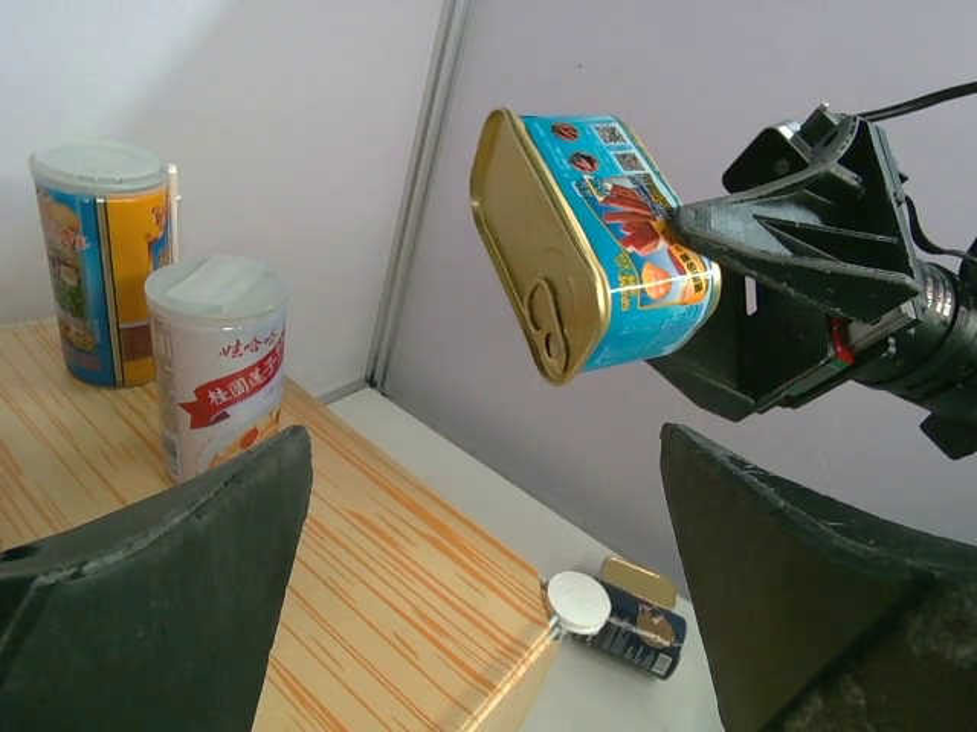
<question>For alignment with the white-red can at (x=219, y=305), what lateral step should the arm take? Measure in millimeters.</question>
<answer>left by 127 millimetres</answer>
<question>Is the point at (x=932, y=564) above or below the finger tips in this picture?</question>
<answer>below</answer>
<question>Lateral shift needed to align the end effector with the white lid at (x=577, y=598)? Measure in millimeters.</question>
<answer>right by 48 millimetres</answer>
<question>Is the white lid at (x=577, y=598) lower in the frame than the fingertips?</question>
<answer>yes</answer>
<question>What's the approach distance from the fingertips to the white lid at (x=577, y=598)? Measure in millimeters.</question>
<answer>28 millimetres</answer>
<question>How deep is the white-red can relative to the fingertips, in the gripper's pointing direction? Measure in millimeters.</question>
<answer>121 millimetres</answer>
